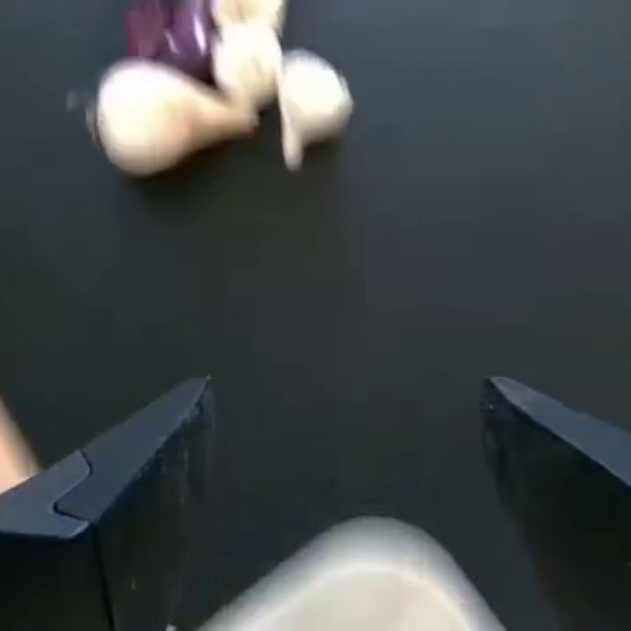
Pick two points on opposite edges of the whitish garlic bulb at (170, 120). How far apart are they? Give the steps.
True size ≈ 4.9 cm
Opposite edges: (144, 174), (191, 80)
Size in the image = √((191 − 144)² + (174 − 80)²) = 105 px
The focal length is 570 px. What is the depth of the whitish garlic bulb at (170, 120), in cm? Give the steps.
Depth = focal length × true size ÷ size in the image = 570 × 4.9 ÷ 105 = 26.6 cm
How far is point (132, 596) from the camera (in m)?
0.07
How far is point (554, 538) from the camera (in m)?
0.08
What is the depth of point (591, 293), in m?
0.25
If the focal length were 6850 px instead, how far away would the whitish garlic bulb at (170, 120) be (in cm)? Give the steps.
Depth = focal length × true size ÷ size in the image = 6850 × 4.9 ÷ 105 = 319.7 cm
